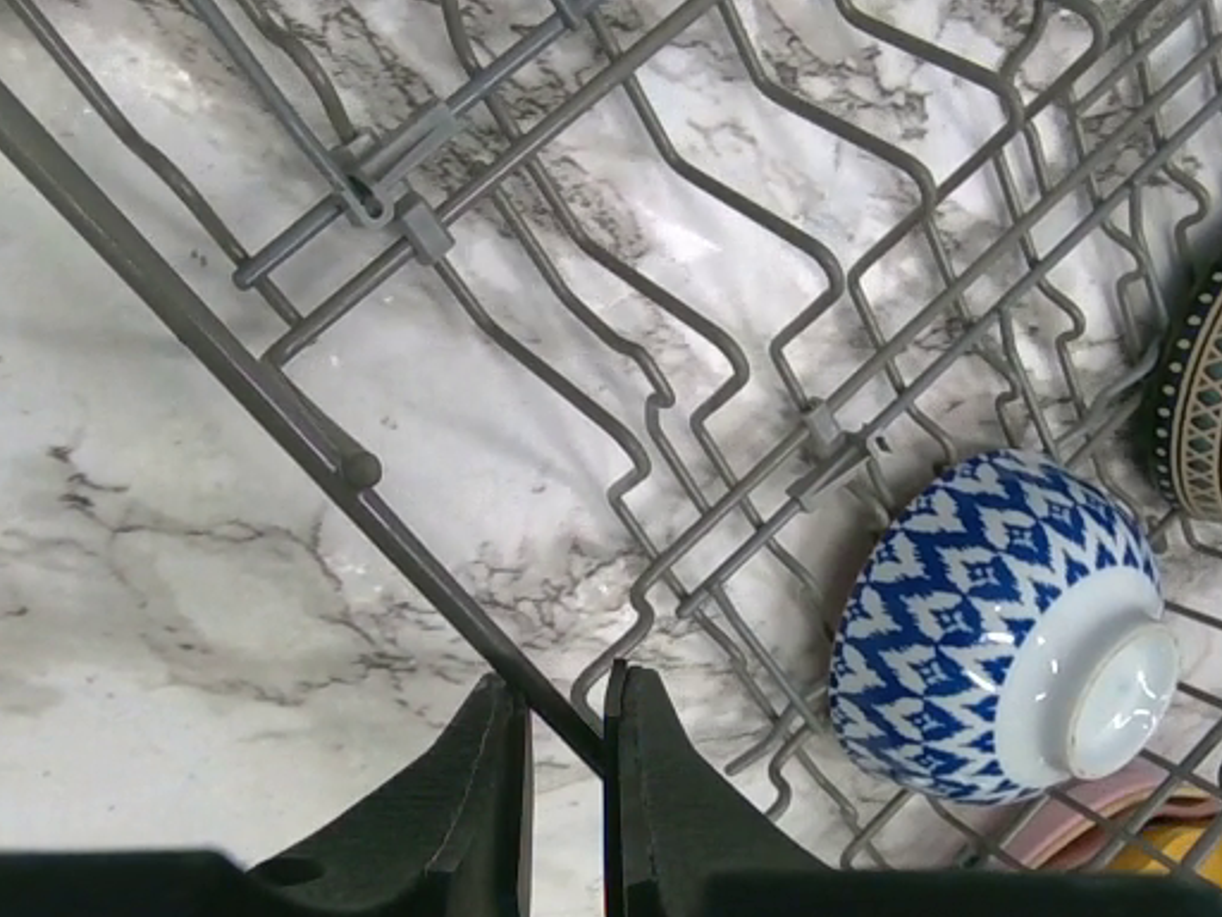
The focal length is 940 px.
<question>What's the blue-white bowl seen at (1003, 660)'s width? I need it in inches.</question>
<answer>3.8 in</answer>
<question>For this image, determine the depth of the blue-white bowl seen at (1003, 660). I need it in inches.</question>
<answer>9.6 in</answer>
